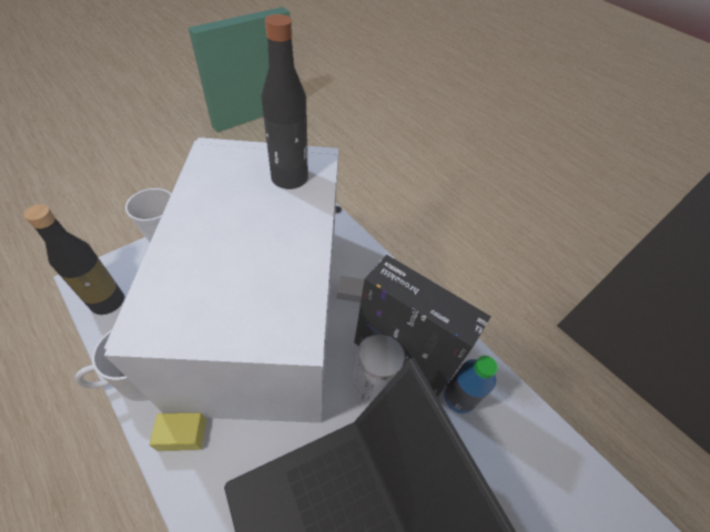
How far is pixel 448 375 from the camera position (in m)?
0.59

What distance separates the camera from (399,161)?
6.838 feet

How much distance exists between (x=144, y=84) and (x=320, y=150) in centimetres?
220.4

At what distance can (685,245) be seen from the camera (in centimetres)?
105.3

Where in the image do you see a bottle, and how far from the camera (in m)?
(75, 263), 0.607 m

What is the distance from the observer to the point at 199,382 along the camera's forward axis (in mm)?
500

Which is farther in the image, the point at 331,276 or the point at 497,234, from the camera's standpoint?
the point at 497,234

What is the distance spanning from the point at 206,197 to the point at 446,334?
0.40m

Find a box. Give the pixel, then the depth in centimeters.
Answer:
[419, 319], 53.8 centimeters

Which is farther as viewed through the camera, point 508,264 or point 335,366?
point 508,264

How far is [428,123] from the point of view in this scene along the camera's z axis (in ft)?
7.60

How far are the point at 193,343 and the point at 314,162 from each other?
1.168ft

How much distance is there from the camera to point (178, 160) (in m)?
1.96

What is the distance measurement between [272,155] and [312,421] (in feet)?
1.35

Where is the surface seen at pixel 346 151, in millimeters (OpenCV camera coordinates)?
(-44, -608, 2101)

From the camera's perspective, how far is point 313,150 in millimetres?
684

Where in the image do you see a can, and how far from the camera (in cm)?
(376, 365), 57.8 cm

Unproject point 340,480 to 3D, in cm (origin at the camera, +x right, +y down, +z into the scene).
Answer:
(-2.2, 30.9, 57.1)

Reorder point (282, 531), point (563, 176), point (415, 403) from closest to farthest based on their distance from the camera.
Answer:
1. point (415, 403)
2. point (282, 531)
3. point (563, 176)

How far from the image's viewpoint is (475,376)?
57.4 centimetres
